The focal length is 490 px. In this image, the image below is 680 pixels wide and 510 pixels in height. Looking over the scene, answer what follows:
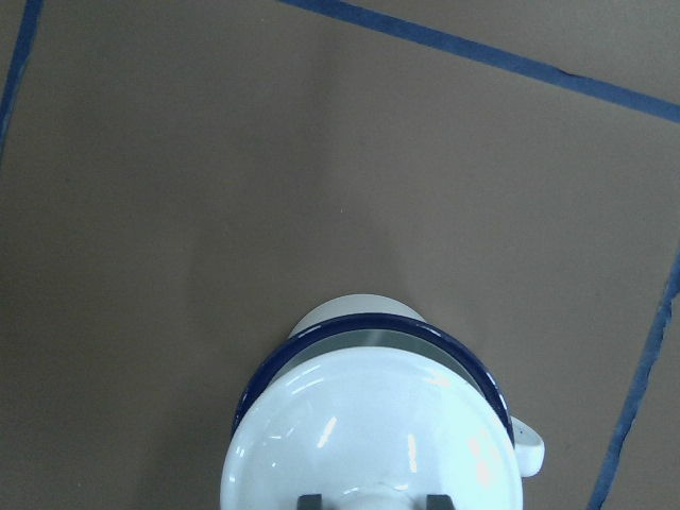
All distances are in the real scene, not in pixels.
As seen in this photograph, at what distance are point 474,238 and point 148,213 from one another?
0.188 m

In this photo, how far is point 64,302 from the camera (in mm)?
288

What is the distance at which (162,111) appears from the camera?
0.920 ft

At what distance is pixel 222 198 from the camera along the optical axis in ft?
0.931

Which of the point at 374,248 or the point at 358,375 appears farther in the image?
the point at 374,248

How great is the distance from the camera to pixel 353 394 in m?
0.155

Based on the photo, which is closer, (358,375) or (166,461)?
(358,375)

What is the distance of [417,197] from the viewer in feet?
0.929

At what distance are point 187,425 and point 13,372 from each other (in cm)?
10.8

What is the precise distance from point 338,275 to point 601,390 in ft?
0.556

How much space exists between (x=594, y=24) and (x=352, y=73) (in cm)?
13.8

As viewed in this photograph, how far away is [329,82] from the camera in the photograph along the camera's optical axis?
0.279m

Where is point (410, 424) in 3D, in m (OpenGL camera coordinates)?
(0.022, -0.052, -0.153)

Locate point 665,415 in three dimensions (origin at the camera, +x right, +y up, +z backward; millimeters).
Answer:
(193, -94, -292)

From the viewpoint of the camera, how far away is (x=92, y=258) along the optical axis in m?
0.287

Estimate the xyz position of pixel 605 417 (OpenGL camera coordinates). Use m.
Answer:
(0.157, -0.094, -0.292)

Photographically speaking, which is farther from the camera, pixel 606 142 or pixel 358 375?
pixel 606 142

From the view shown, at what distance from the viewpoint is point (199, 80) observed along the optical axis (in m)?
0.279

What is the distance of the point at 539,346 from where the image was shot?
28.9 cm

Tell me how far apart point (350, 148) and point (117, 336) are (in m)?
0.174
